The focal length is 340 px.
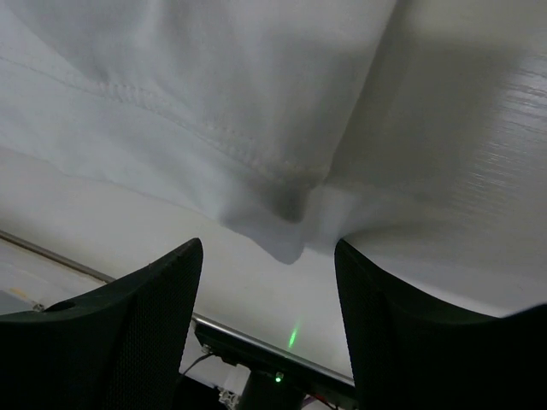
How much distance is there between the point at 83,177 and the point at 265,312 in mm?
153

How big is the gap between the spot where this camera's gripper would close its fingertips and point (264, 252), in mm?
28

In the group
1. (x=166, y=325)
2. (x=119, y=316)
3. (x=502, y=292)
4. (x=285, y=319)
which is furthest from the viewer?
(x=285, y=319)

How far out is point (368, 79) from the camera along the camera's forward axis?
0.277 ft

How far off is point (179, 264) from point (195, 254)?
0.02 metres

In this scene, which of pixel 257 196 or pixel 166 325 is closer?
pixel 166 325

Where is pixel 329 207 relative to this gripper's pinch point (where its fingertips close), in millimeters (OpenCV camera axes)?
(24, -17, -21)

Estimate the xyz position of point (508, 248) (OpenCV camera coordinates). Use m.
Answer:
(0.075, 0.015, 0.110)

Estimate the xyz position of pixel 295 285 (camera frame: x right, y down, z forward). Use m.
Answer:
(0.008, 0.048, 0.195)

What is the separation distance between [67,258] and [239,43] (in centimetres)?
36.5

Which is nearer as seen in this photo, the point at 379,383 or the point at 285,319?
the point at 379,383

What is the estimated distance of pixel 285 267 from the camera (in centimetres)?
18.3

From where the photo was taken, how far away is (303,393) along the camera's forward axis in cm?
34.0

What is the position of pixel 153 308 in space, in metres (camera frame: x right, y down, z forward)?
(-0.035, 0.029, 0.092)

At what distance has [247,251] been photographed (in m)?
0.18

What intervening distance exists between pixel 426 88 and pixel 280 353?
0.30m

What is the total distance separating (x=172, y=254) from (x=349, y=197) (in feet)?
0.22

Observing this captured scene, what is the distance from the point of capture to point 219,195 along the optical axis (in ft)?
0.47

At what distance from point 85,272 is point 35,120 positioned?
0.836 feet

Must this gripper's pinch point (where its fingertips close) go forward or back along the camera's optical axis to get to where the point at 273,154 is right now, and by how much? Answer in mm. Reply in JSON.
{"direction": "back", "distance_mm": 36}

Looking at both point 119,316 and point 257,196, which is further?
point 257,196

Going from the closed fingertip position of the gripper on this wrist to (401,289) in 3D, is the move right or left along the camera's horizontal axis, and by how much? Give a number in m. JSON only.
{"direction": "right", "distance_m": 0.038}

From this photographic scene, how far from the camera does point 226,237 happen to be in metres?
0.18

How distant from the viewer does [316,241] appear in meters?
0.15

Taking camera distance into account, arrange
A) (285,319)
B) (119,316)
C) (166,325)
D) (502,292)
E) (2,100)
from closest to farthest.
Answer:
(119,316) < (166,325) < (502,292) < (2,100) < (285,319)

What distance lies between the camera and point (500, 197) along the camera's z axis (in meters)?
0.10

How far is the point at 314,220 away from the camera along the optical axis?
13.9 cm
